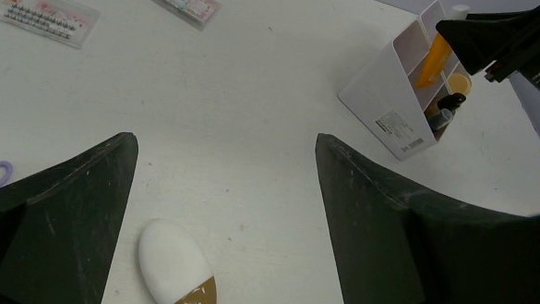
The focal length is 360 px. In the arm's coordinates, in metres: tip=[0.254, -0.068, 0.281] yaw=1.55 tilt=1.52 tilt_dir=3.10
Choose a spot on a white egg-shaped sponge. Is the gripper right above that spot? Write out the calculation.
White egg-shaped sponge: pixel (175, 268)
Spot straight below the gripper: (130, 267)
Error right in the picture ≈ 0.041 m
Error up in the picture ≈ 0.000 m
Picture right, in the arm's axes = (cos(yaw), sin(yaw)) = (cos(1.55), sin(1.55)) = (0.021, 1.000)
Picture up, in the arm's axes = (-sin(yaw), cos(yaw)) = (-1.000, 0.021)
Move = error right × picture right + error up × picture up = 0.041 × (0.021, 1.000) + 0.000 × (-1.000, 0.021) = (0.001, 0.041) m
Target = tip + move = (0.254, -0.068) + (0.001, 0.041) = (0.255, -0.027) m
Distance to move = √(0.001² + 0.041²) = 0.041 m
Lined up (within 0.02 m)? 0.041 ≥ 0.02, so no
